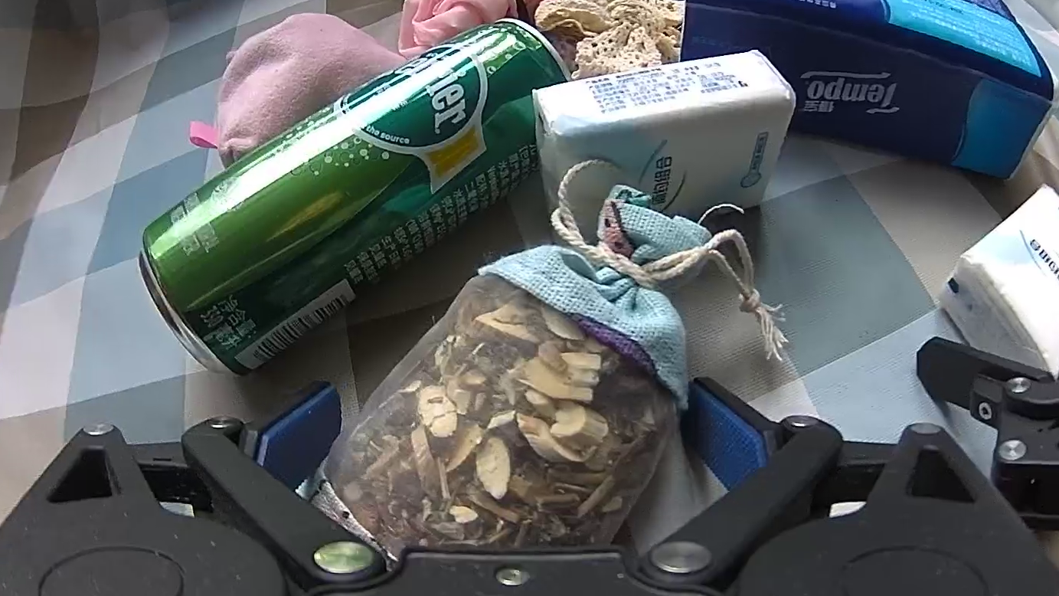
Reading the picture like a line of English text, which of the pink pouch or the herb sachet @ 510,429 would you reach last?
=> the herb sachet
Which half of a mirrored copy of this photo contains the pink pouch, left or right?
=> right
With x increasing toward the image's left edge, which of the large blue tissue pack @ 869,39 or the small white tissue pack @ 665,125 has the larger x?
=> the small white tissue pack
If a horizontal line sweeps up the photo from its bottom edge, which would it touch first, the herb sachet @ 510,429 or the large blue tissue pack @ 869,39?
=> the herb sachet
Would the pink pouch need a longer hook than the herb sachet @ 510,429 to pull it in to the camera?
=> yes
